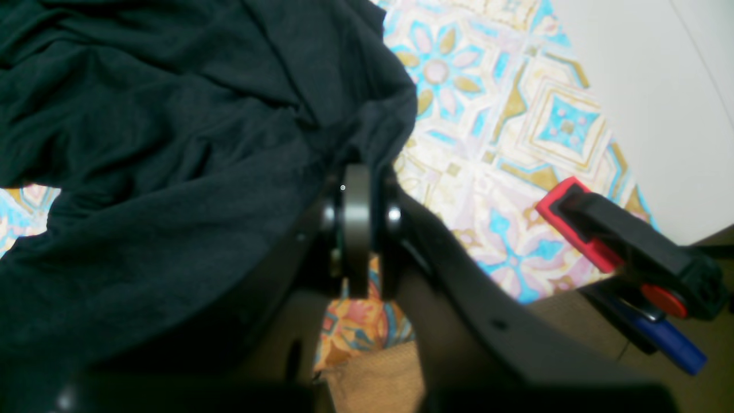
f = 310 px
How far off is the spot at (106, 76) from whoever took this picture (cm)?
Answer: 19.5cm
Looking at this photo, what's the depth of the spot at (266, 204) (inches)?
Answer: 7.1in
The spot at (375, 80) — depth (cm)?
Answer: 17.5cm
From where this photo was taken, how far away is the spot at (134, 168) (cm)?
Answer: 19.0cm
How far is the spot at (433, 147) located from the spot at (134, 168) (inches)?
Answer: 7.3in
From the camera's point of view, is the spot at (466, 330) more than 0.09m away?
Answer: no
